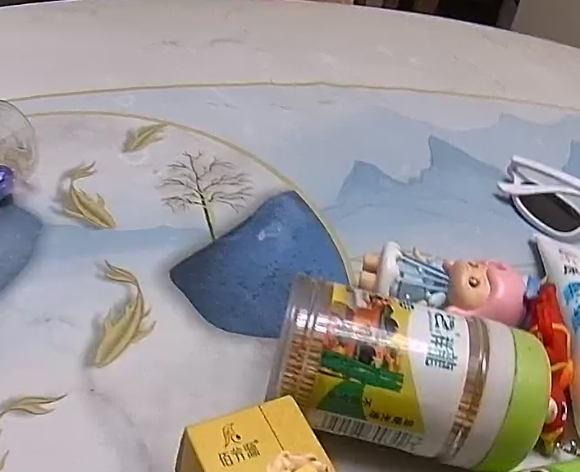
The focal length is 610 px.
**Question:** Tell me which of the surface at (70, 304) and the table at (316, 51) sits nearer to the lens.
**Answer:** Looks like the surface at (70, 304).

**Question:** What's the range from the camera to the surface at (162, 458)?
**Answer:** About 171 mm from the camera.

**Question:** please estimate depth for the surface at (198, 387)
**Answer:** It's roughly 195 mm from the lens.

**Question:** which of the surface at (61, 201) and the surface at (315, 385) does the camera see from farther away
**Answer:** It's the surface at (61, 201).

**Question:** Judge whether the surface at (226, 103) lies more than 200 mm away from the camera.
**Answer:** yes

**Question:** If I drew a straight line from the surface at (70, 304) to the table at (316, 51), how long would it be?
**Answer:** Around 302 mm, point to point.

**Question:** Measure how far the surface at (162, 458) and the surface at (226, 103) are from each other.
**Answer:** About 232 mm.

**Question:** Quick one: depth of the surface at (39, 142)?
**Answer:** It's roughly 296 mm from the lens.

